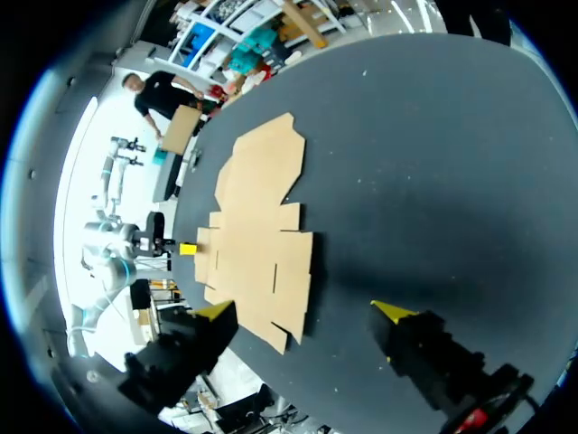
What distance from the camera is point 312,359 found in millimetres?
214

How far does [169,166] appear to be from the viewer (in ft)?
3.794

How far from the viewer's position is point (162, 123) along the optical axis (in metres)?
2.059

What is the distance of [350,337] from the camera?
0.189m

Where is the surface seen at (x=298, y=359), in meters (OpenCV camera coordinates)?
(-0.006, 0.182, 0.227)

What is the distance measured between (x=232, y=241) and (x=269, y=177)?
5.79 inches

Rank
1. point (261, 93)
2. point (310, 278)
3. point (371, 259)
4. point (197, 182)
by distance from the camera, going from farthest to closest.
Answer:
point (197, 182), point (261, 93), point (310, 278), point (371, 259)

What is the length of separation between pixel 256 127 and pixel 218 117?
35.0cm

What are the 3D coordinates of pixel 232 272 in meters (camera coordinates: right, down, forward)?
(-0.136, 0.079, 0.345)

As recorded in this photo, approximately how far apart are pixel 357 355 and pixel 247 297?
206mm

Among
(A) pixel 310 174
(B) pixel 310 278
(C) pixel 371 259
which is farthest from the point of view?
(A) pixel 310 174

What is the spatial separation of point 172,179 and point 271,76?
1.886 meters

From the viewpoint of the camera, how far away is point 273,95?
354 millimetres

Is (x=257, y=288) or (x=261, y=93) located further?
(x=261, y=93)

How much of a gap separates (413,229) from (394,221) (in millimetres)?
22

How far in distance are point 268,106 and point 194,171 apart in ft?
1.390

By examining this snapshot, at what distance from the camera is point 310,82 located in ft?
0.929

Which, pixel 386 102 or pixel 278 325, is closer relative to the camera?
pixel 386 102

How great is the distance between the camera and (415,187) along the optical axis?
0.166m

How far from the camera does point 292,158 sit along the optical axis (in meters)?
0.279

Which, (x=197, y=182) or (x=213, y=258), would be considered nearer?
(x=213, y=258)

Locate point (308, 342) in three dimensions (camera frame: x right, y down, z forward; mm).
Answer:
(8, 147, 222)

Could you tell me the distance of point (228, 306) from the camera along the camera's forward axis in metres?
0.086
